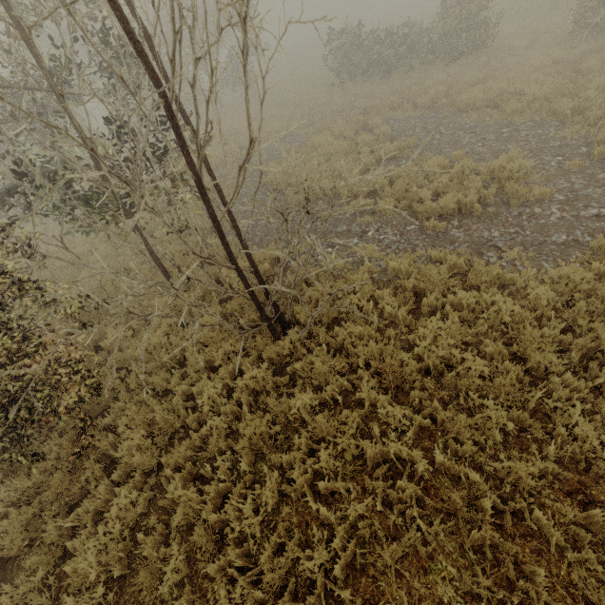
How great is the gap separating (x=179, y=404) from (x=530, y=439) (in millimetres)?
5537

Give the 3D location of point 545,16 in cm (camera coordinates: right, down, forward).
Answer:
(1724, -2026, 2157)

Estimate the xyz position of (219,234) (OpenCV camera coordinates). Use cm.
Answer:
(-118, -96, 432)

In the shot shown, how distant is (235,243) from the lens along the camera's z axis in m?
9.85

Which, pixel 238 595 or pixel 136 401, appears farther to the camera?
pixel 136 401

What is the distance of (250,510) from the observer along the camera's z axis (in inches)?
150

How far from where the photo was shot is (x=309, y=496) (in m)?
3.98

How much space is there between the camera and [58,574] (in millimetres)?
4271

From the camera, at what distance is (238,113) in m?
25.0

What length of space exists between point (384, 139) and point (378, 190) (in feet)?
14.4

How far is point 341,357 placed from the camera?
17.1ft

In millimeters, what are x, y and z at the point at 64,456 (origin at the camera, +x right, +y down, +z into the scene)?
(-3924, 2532, 5017)

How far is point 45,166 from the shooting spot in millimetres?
7957

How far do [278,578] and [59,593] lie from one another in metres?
3.14

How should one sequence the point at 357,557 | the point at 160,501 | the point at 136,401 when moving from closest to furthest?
the point at 357,557, the point at 160,501, the point at 136,401

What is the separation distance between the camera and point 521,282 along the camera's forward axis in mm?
5740

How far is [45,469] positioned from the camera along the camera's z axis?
501 centimetres

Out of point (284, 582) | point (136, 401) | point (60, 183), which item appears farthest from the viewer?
point (136, 401)

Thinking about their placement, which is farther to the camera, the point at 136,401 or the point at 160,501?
the point at 136,401

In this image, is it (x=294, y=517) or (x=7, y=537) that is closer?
(x=294, y=517)

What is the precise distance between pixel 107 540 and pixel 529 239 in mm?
9176

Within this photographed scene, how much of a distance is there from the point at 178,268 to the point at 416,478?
13.6ft

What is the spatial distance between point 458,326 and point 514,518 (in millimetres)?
2572
